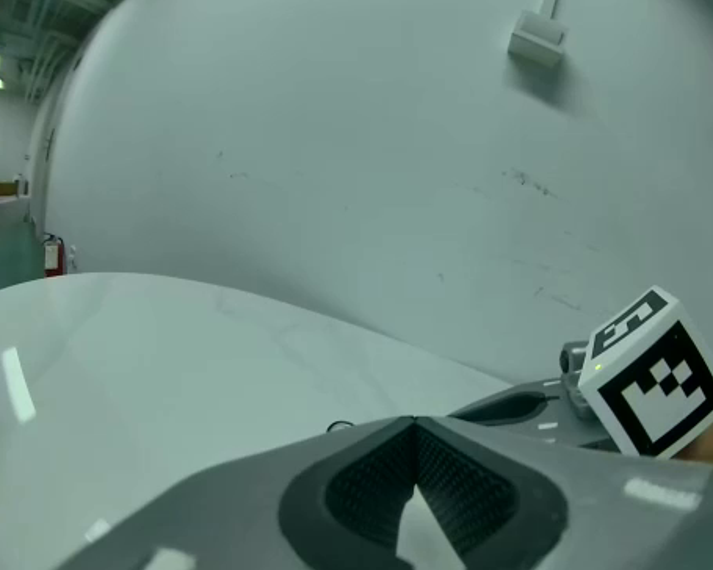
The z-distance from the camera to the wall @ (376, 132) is 0.341m.
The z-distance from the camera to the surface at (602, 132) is 0.214m.
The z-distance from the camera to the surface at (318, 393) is 0.222m.
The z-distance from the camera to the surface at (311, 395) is 0.216m.
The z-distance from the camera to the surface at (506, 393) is 0.159m.
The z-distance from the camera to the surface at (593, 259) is 0.253m.
